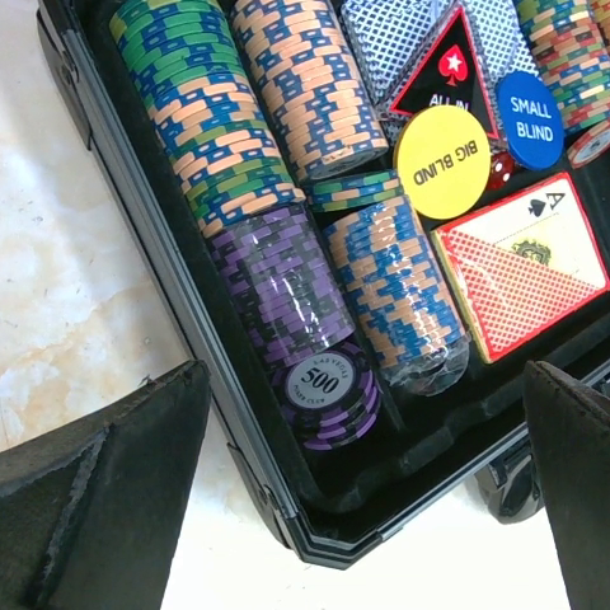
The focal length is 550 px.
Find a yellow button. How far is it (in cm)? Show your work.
Position in the image: (444, 146)
Edges: (427, 108), (462, 214)
Span in the image = √((462 - 427)² + (214 - 108)²) = 112 px
Real span ≈ 4.8 cm
Distance = focal length × real span / span in the image = 550 × 4.8 / 112 = 23.6 cm
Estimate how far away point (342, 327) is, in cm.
19.6
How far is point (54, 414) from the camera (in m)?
0.191
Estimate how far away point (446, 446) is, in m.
0.216
